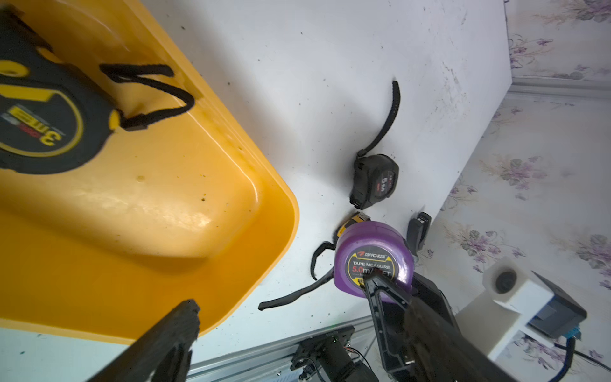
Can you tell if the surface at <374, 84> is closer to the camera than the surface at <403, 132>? Yes.
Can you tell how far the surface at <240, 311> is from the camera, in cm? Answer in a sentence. The depth of the surface at <240, 311> is 31.0 cm.
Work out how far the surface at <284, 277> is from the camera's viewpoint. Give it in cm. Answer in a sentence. Measured from the camera, the surface at <284, 277> is 33.7 cm away.
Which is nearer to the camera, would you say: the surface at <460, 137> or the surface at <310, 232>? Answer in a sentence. Of the two, the surface at <460, 137> and the surface at <310, 232>, the one nearest the camera is the surface at <310, 232>.
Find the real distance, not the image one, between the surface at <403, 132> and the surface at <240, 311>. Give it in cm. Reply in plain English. Straight-line distance, the surface at <403, 132> to the surface at <240, 311>: 37.5 cm.
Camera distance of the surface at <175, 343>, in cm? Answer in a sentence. The camera's distance to the surface at <175, 343> comes out to 7.8 cm.
